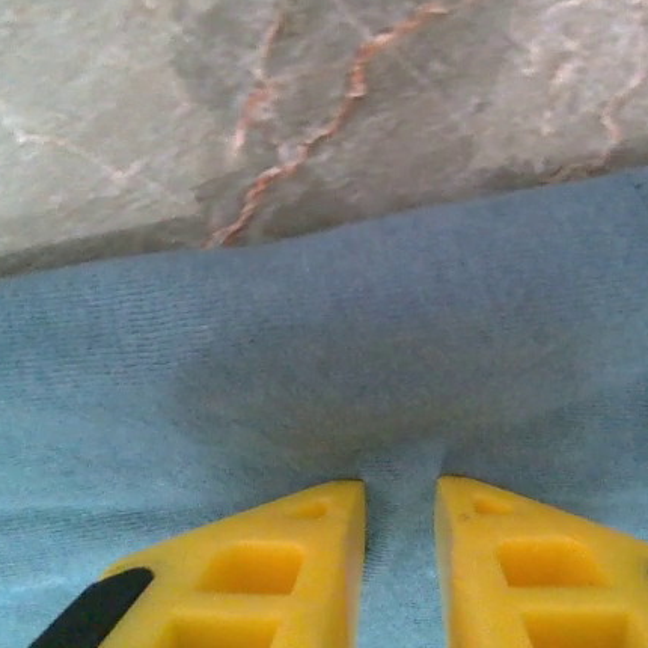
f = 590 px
How far would the fingers have to move in a straight line to touch the fabric at (636, 350)? Answer in a sentence. Answer: It's 4.4cm.
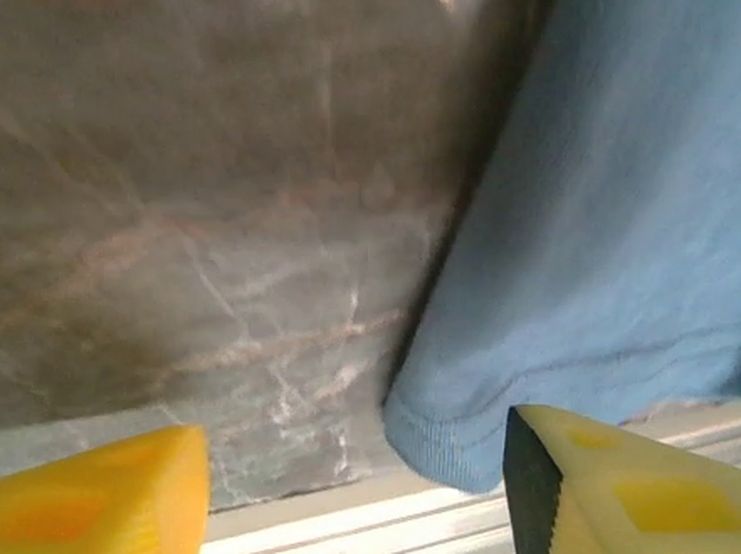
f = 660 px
How far would the fingers have to move in a straight line to touch the dusty slate-blue t-shirt at (688, 180)? Answer in a sentence. Answer: It's 5.9cm.
